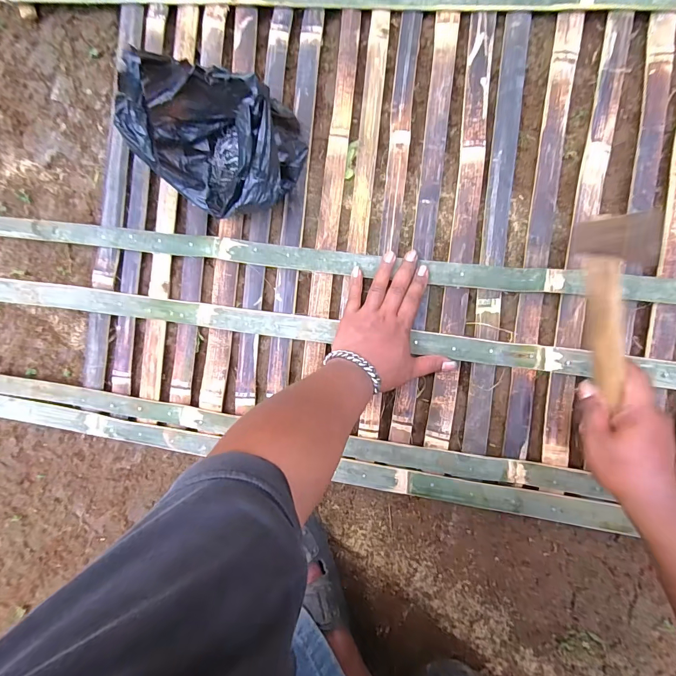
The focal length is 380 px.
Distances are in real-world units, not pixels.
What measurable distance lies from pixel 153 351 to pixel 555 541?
595 mm

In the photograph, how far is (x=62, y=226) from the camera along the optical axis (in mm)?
541

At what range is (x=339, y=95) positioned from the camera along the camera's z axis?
19.85 inches

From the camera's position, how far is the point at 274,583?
0.193 metres

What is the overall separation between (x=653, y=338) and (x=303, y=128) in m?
0.513

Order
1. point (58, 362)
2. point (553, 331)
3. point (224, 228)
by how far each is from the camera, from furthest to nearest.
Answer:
point (58, 362) → point (224, 228) → point (553, 331)

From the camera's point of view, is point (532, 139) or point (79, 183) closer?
point (532, 139)

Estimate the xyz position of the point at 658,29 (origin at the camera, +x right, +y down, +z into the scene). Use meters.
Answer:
(0.388, -0.373, 0.458)

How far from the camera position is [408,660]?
501 millimetres

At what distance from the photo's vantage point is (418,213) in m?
0.490

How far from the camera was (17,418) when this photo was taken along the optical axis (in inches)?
22.21

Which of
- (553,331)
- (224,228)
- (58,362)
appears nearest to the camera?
(553,331)

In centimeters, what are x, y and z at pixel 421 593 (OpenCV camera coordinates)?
(11.2, 34.1, 50.5)

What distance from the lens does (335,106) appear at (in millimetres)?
507

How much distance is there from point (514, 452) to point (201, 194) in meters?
0.507

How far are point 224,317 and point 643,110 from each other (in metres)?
0.583

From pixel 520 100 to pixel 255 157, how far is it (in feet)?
1.118

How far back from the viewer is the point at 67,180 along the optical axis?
0.578m

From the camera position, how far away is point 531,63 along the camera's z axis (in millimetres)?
485

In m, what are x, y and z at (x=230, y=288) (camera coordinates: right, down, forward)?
(-0.151, -0.070, 0.529)

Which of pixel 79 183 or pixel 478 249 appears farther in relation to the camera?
pixel 79 183

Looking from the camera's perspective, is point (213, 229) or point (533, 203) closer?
point (533, 203)

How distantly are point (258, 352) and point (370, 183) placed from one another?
273 mm
